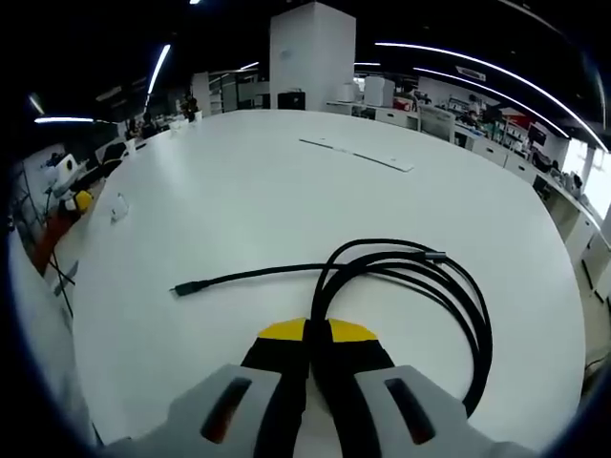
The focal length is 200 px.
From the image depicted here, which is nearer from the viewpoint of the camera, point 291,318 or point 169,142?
point 291,318

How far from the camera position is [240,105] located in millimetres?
5659

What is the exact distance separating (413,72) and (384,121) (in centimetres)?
517.5

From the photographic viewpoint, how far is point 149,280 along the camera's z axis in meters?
0.152

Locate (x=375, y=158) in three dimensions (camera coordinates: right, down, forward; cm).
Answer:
(12.8, -16.2, 40.4)

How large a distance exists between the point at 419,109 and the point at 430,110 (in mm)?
128

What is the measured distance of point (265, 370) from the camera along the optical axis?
0.062 m

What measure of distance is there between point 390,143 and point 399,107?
2461 millimetres

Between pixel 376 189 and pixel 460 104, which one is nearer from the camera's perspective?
pixel 376 189

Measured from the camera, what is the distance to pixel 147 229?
0.215 meters

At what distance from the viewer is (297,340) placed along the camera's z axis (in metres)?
0.086

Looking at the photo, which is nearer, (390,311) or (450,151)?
(390,311)

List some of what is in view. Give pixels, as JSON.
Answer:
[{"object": "black Type-C cable", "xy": [419, 277]}]

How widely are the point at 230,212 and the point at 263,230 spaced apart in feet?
0.212

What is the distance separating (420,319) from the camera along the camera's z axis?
134mm

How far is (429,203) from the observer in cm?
26.9

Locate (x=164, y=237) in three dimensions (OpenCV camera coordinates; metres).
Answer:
(-0.193, 0.005, 0.203)

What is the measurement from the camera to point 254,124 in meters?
0.794
